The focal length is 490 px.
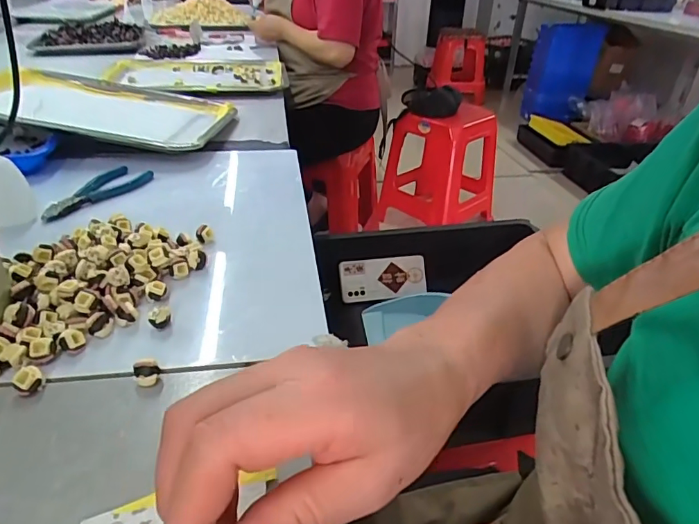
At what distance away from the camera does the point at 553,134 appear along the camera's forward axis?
8.237 feet

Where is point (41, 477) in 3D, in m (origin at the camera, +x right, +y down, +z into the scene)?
(-0.162, 0.114, 0.255)

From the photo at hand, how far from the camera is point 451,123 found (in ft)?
5.664

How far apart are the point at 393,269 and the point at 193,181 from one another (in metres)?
0.445

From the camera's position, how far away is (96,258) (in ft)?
1.258

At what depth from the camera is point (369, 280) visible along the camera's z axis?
0.911 meters

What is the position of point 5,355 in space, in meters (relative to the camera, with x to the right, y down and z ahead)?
(-0.221, 0.061, 0.313)

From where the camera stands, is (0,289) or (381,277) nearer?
(0,289)

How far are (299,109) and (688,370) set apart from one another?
1.227 m

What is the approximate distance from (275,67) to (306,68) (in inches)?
7.73

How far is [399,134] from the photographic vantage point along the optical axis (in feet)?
6.064

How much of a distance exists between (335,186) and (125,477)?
55.17 inches

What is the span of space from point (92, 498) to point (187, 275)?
0.192 metres

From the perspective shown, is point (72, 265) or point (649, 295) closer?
point (649, 295)

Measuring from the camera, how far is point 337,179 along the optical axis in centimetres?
157.8

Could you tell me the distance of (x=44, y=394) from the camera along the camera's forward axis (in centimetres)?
30.3

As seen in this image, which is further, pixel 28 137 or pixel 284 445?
pixel 28 137

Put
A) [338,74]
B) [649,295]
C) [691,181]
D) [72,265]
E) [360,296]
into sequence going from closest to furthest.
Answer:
[649,295] < [691,181] < [72,265] < [360,296] < [338,74]

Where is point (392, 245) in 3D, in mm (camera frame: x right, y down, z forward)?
(81, -31, 918)

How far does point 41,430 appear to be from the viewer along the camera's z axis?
11.14 inches

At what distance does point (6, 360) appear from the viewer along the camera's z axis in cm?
31.1

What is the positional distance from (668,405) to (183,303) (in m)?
0.318

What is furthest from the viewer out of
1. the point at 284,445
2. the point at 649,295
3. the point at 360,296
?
the point at 360,296
